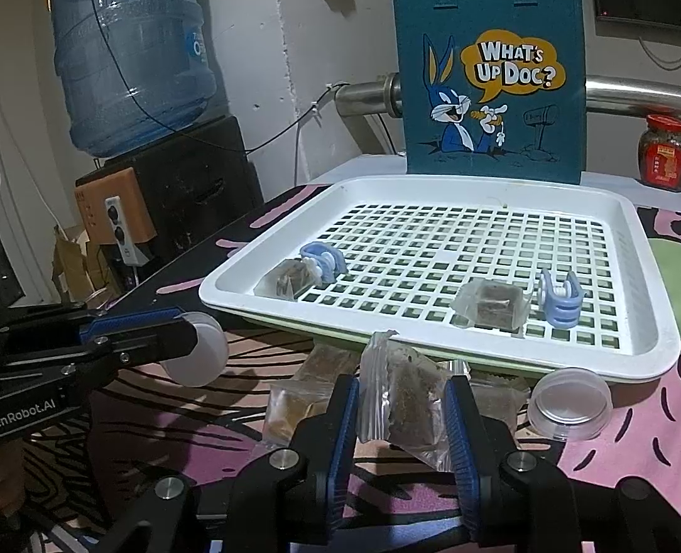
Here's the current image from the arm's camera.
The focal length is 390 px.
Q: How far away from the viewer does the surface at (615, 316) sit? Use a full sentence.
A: From where the picture was taken, the surface at (615, 316) is about 19.5 cm away.
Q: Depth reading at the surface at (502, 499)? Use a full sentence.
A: The surface at (502, 499) lies at roughly 6.5 cm from the camera.
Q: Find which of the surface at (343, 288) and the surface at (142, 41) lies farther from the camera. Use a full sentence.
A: Seen from the camera, of the surface at (343, 288) and the surface at (142, 41) the further one is the surface at (142, 41).
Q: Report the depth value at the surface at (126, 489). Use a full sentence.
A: The distance between the camera and the surface at (126, 489) comes out to 17.0 cm.
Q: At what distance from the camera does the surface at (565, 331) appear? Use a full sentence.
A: The distance from the camera to the surface at (565, 331) is 19.5 cm.
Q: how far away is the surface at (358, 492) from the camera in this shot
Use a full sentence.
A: The distance between the camera and the surface at (358, 492) comes out to 15.5 cm.
